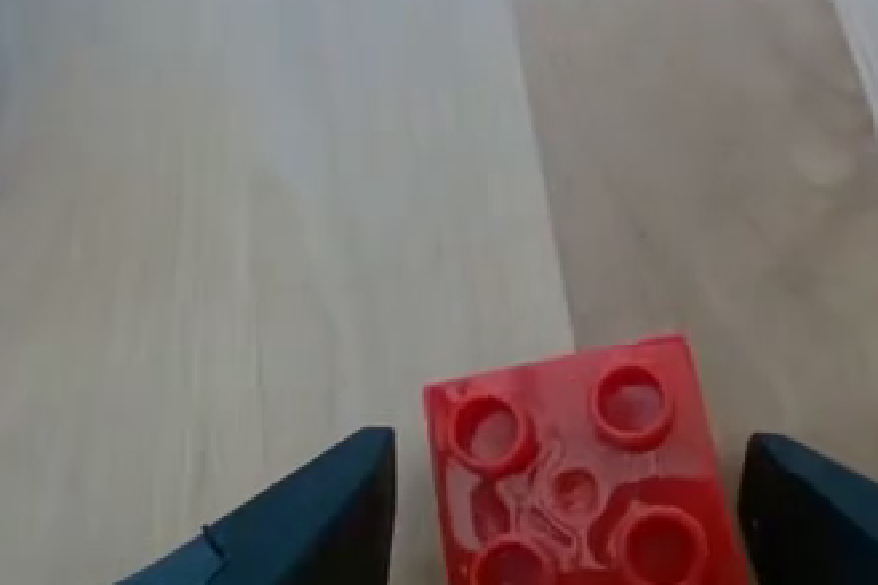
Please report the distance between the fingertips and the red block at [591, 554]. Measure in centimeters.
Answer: 1.7cm.
